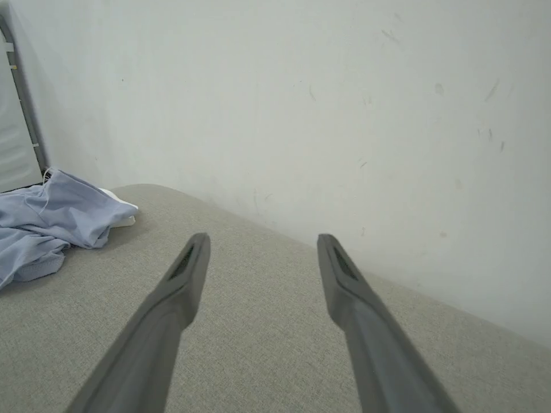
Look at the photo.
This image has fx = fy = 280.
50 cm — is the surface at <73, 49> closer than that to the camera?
No.
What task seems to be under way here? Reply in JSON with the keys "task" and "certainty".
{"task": "possibly picking up or tidying a crumpled blue cloth", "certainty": "low"}
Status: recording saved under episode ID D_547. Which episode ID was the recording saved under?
The recording was saved under episode ID D_547.
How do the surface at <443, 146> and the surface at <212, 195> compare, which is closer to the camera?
The surface at <443, 146>.
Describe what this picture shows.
Two dark gripper fingers point out over a greyish-beige fabric-like surface beside a scuffed white wall, with a crumpled light blue cloth off to the left.
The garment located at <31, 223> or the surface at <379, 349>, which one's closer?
The surface at <379, 349>.
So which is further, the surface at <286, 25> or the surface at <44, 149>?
The surface at <44, 149>.
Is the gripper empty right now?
Yes, there is nothing between its two fingers.
